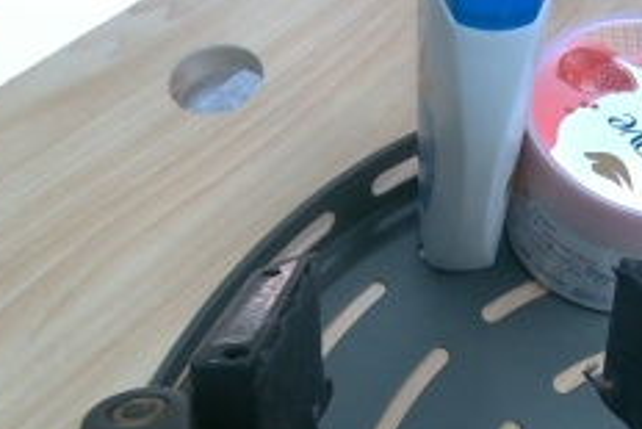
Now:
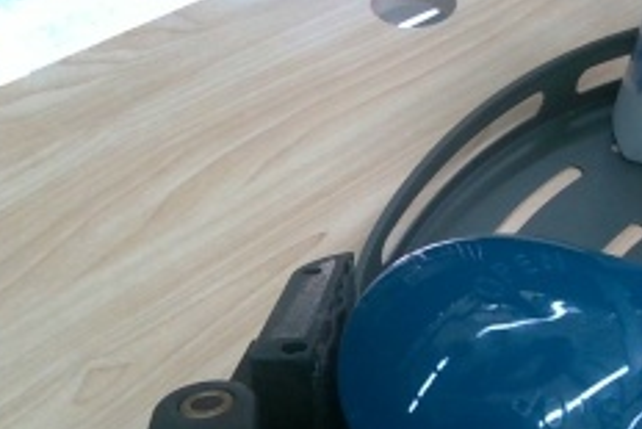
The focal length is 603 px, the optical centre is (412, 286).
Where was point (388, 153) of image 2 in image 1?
[180, 285]
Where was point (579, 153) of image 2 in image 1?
[387, 261]
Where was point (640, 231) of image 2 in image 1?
[443, 355]
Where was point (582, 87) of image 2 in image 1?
[379, 189]
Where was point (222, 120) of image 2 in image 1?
[1, 261]
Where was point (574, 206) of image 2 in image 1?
[377, 330]
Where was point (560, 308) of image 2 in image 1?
out of view
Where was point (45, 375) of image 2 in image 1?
out of view
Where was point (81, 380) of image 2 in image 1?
out of view
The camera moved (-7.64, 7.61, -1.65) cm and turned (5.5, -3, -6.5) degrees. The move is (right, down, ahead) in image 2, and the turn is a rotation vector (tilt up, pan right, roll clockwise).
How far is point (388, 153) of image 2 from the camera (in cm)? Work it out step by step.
Match in image 1: (180, 285)
Lens distortion: small
Corrected for the turn = (180, 285) rotated by (-5.5, 3, 6.5) degrees = (213, 318)
Disparity in x = 213 - 388 = -175 px
Pixels from centre = 213 - 412 = -199 px
Depth = (focal length * move right - pixels from centre * move ahead) / disparity = (603 * (-7.64) - (-199) * (-1.65)) / (-175) = (-4606.92 - 328.35) / (-175) = -4935.27 / (-175) = 28.2 cm
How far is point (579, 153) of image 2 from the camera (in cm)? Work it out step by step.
Match in image 1: (387, 261)
Lens distortion: small
Corrected for the turn = (387, 261) rotated by (-5.5, 3, 6.5) degrees = (418, 318)
Disparity in y = 318 - 153 = 165 px
Pixels from centre = 318 - 286 = 32 px
Depth = (focal length * move down - pixels from centre * move ahead) / disparity = (603 * 7.61 - 32 * (-1.65)) / 165 = (4588.83 - (-52.8)) / 165 = 4641.63 / 165 = 28.1 cm
